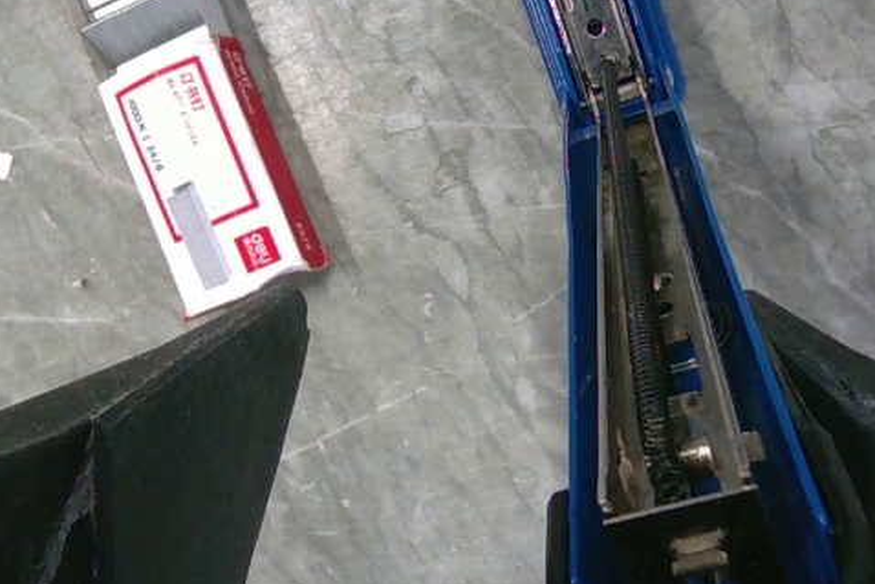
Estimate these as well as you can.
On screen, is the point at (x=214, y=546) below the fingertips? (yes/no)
yes
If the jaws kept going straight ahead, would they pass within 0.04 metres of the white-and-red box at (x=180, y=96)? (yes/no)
no
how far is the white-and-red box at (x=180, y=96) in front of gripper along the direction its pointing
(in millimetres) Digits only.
74
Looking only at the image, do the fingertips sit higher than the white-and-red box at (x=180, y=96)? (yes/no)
no
